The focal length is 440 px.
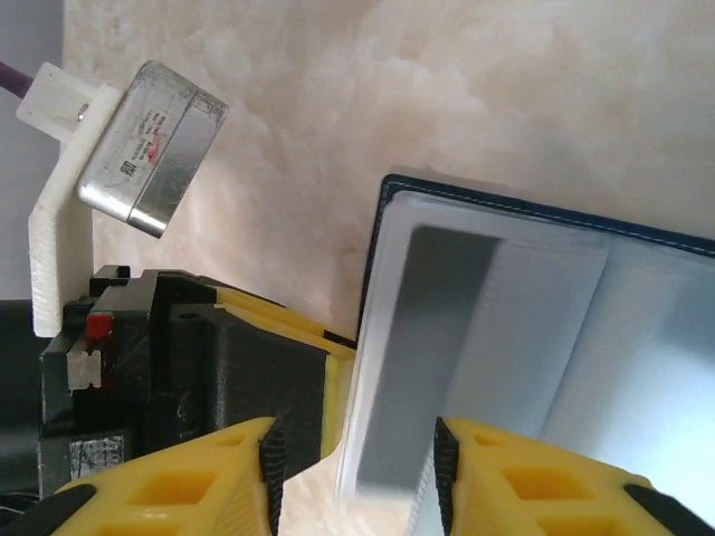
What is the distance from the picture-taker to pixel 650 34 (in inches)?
4.57

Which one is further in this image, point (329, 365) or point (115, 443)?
point (329, 365)

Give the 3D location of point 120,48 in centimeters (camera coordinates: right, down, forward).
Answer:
(-17.1, -16.2, 31.3)

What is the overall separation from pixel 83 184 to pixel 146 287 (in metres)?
0.04

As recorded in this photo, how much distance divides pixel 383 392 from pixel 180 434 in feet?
0.27

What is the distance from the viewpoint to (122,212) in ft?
0.37

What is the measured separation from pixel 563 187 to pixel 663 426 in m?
0.07

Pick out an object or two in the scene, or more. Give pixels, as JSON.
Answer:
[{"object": "raised bluish-grey inner panel", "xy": [447, 324]}]

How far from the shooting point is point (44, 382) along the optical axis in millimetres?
97

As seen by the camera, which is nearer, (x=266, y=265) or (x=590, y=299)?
(x=590, y=299)

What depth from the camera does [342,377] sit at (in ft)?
0.46

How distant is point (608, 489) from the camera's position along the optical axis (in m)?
0.06

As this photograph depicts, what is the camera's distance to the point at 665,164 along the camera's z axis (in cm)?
11.7

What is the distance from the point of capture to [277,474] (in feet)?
0.30

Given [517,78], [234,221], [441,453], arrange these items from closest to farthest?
[441,453]
[517,78]
[234,221]

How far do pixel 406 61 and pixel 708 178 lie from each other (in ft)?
0.34

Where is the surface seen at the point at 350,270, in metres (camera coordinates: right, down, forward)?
(-0.003, -0.001, 0.192)

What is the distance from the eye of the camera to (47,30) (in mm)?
441
